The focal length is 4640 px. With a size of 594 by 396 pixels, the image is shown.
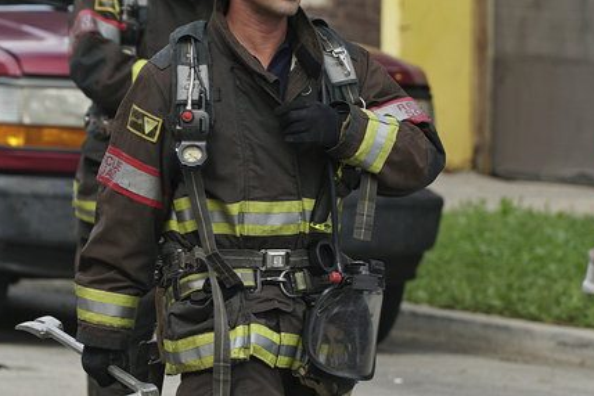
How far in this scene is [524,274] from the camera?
78.8ft

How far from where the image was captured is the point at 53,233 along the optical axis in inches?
799

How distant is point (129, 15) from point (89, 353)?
5.57 metres

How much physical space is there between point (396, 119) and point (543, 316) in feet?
39.7

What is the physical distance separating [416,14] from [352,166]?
24.5m

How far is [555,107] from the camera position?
34171mm

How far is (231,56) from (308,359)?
0.70 metres

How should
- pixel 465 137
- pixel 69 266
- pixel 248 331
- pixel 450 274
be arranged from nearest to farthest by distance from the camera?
pixel 248 331
pixel 69 266
pixel 450 274
pixel 465 137

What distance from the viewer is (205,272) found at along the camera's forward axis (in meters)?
10.1

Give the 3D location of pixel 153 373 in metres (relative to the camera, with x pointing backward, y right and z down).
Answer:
(-10.97, -0.34, 0.41)

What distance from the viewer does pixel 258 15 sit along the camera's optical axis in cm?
1026

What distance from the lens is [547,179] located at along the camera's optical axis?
34202mm

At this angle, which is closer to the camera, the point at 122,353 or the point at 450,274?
the point at 122,353

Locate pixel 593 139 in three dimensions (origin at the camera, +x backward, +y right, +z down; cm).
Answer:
(-3355, 214, -42)

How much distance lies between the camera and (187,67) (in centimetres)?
1006

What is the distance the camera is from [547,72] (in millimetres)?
34264

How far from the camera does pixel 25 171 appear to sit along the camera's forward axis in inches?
820

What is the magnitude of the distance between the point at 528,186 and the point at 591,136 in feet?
1.92

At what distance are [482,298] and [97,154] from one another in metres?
7.50

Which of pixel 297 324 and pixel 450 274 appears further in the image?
pixel 450 274

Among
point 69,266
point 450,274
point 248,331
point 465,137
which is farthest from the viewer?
point 465,137

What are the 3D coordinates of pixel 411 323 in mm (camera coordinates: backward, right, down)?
(-23130, 572, 624)

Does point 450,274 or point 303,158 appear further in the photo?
point 450,274
